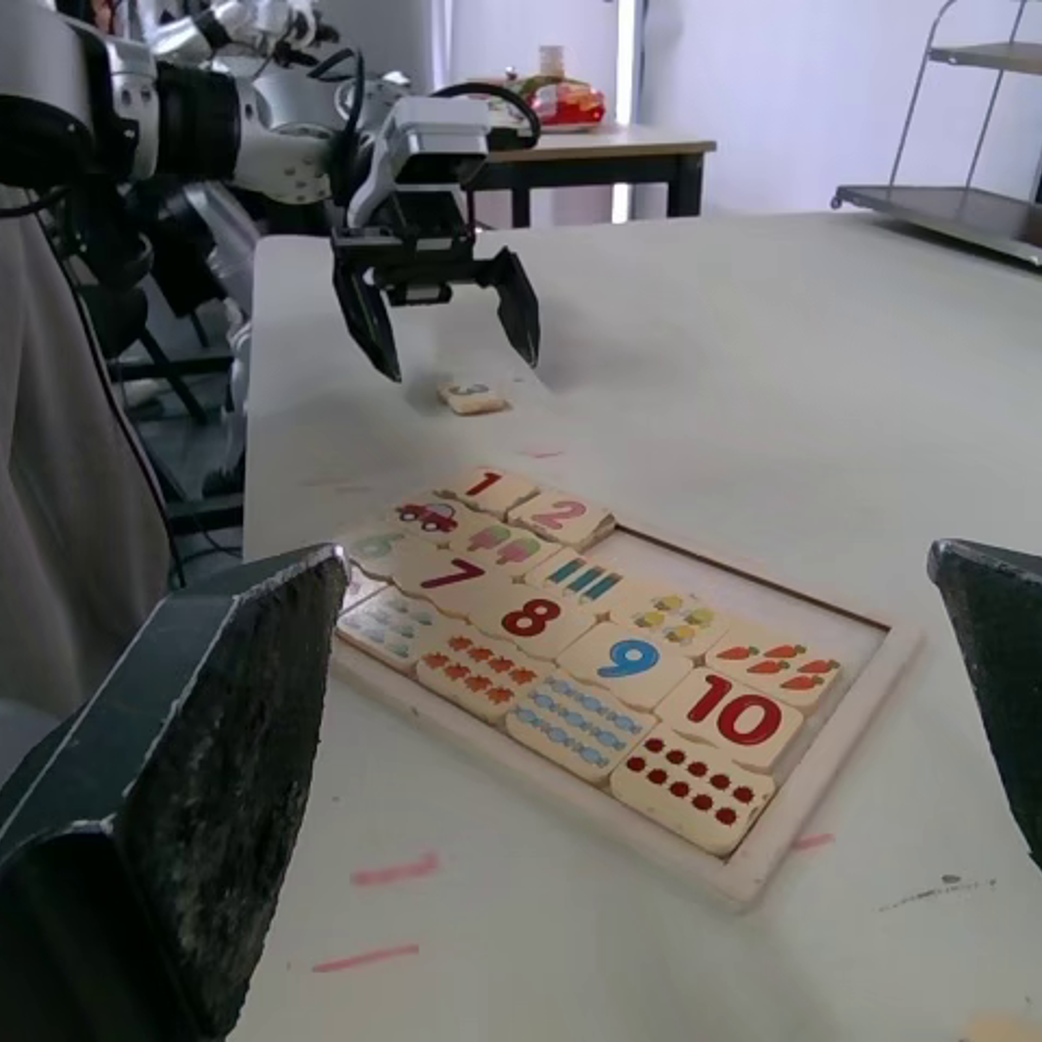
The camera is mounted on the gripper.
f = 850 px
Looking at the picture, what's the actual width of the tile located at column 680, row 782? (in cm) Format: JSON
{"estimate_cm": 3.4}

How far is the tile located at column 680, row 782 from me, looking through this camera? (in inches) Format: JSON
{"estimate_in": 8.4}

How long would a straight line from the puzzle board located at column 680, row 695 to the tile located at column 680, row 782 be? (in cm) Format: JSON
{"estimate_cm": 3.3}

